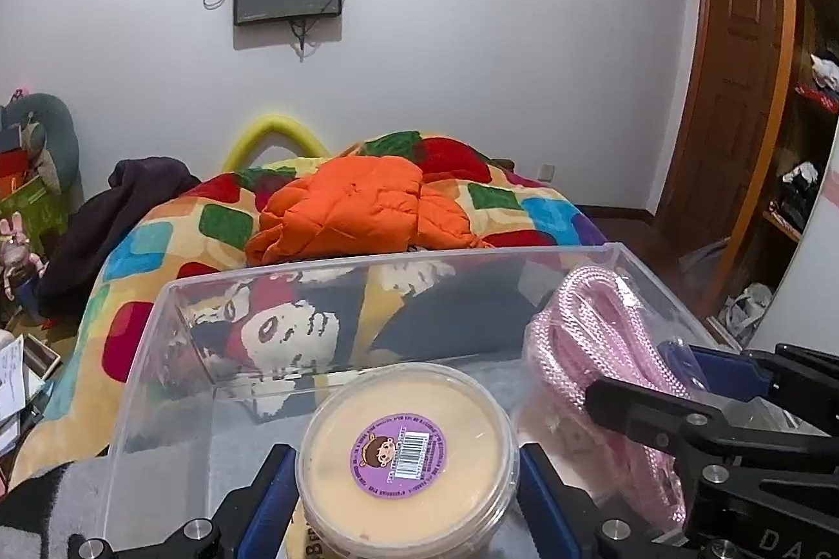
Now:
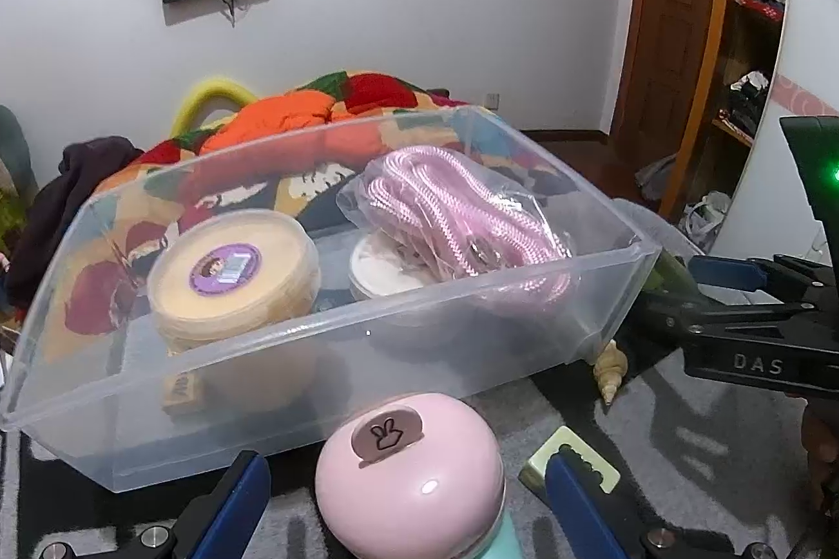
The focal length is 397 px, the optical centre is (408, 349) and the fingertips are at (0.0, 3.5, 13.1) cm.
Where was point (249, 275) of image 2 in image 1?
[433, 469]
